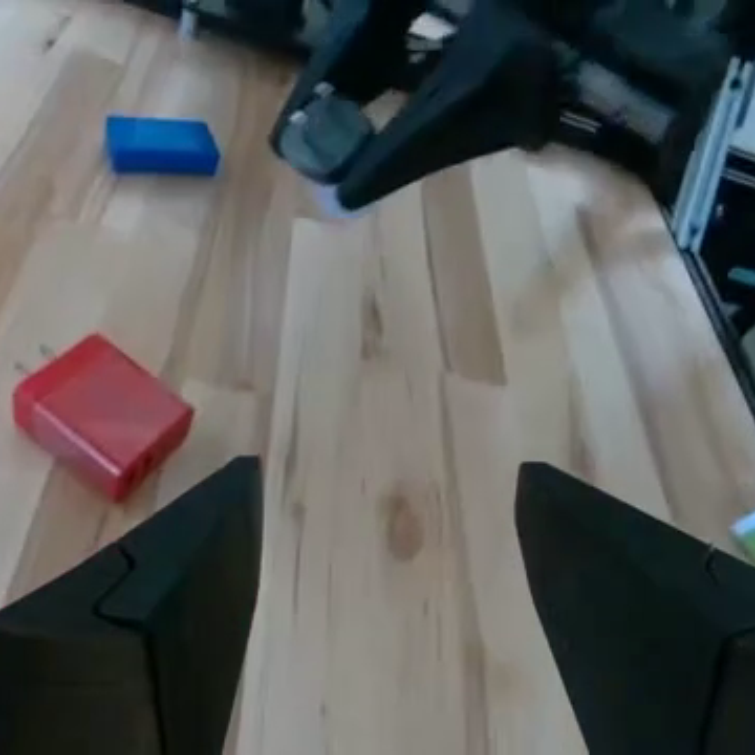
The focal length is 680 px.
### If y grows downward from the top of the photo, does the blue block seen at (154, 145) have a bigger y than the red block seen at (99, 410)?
no

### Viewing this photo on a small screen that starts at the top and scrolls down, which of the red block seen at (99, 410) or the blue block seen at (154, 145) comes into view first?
the blue block

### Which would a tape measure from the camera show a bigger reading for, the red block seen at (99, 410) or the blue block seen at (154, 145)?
the blue block

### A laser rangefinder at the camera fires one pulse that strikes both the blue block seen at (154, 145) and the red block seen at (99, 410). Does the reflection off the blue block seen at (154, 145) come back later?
yes

